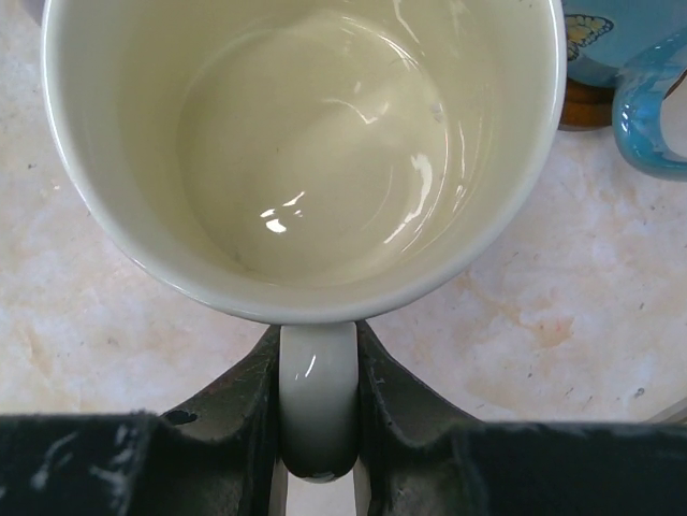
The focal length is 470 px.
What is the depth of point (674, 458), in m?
0.033
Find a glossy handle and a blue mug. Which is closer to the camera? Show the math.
Glossy handle: pixel (318, 348), depth ≈ 9.0 cm
Blue mug: pixel (638, 42), depth ≈ 15.6 cm
Depths: 9.0 < 15.6
Closer to the camera: glossy handle
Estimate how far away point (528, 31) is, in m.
0.087
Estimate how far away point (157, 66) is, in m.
0.111
